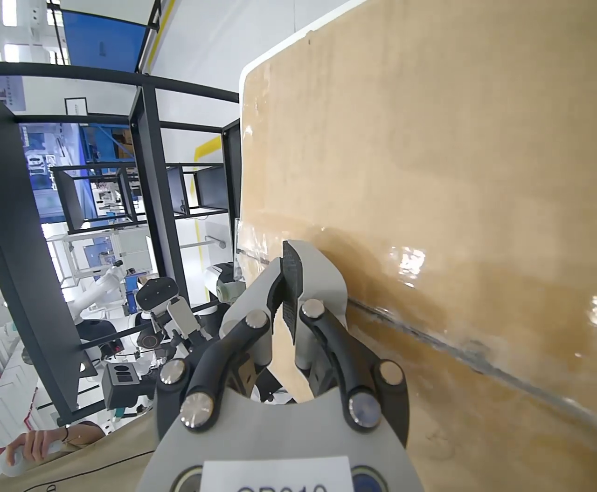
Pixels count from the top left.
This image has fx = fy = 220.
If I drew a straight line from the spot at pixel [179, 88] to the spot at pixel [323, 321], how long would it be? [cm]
roughly 66.6 cm
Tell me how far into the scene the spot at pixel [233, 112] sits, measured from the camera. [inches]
roughly 60.7 in
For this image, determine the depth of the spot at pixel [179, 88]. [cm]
roughly 51.2 cm
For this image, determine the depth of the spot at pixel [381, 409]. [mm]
roughly 61 mm
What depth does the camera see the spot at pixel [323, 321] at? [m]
roughly 0.077 m
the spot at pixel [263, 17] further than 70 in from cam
nope
